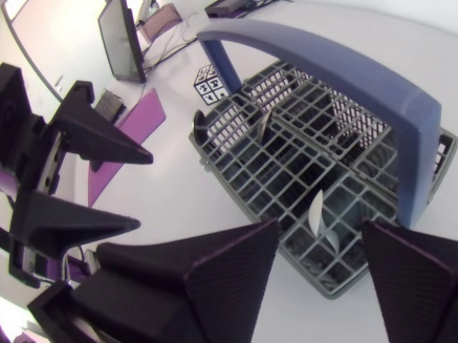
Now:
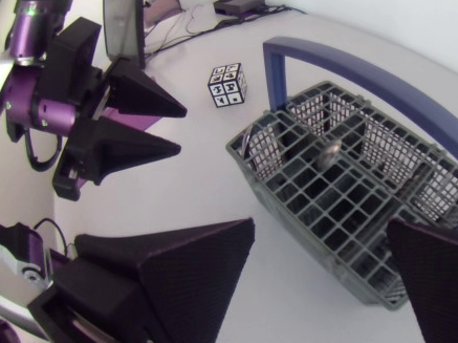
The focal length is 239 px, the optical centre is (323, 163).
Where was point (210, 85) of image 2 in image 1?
[196, 85]
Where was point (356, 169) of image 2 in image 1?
[299, 138]
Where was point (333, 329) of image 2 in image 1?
[312, 317]
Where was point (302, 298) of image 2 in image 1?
[281, 283]
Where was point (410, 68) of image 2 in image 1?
[398, 35]
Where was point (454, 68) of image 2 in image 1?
[447, 28]
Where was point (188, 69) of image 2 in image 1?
[183, 75]
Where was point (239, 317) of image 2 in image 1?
hidden
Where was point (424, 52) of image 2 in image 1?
[414, 17]
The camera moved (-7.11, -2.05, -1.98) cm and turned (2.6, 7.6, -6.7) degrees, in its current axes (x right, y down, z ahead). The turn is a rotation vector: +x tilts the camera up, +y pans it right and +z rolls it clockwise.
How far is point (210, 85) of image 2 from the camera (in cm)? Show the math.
In image 1: (196, 85)
Lens distortion: too large to triangulate
Depth ≈ 39.3 cm
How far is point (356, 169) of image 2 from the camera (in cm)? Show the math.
In image 1: (299, 138)
Lens distortion: small
With the camera's turn undone = (299, 138) rotated by (-2.6, -7.6, 6.7) degrees = (269, 144)
Parallax in x = 269 - 356 = -87 px
Pixels from centre = 269 - 323 = -54 px
Depth = (focal length × move right - pixels from centre × move ahead) / parallax = (239 × (-7.11) - (-54) × (-1.98)) / (-87) = (-1699.29 - 106.92) / (-87) = -1806.21 / (-87) = 20.8 cm
